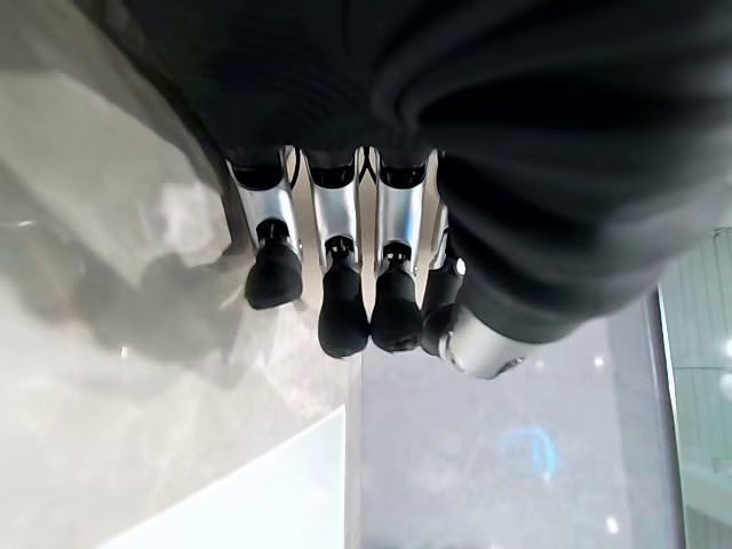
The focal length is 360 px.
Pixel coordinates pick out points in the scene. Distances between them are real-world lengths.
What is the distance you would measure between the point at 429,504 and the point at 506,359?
349mm

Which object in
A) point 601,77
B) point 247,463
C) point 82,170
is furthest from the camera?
point 247,463

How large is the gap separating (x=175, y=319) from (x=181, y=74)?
5.1 cm

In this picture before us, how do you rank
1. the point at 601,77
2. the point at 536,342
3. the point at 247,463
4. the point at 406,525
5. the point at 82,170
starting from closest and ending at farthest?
the point at 601,77, the point at 82,170, the point at 536,342, the point at 247,463, the point at 406,525

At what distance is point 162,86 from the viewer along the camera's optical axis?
0.079m

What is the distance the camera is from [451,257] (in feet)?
0.451

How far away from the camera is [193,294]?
9.3 cm

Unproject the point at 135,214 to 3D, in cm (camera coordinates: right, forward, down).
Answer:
(-4.9, 7.4, -1.7)

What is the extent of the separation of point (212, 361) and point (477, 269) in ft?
0.249

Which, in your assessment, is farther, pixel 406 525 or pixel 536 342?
pixel 406 525

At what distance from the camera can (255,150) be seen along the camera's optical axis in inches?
3.97

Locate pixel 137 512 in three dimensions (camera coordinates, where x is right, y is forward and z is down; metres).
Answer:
(-0.051, 0.077, 0.047)

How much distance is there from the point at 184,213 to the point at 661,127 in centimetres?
9.4

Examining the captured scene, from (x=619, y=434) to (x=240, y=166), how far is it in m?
0.456

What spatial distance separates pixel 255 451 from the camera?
0.446 ft

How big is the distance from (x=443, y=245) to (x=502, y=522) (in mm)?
374

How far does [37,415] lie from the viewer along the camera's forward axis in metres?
0.056

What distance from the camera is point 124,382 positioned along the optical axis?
0.070 m

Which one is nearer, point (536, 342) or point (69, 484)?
point (69, 484)

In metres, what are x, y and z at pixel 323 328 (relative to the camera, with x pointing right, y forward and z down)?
(-0.018, 0.129, 0.012)

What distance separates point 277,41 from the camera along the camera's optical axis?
56mm

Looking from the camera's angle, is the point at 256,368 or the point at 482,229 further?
the point at 256,368

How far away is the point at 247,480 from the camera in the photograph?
0.422ft
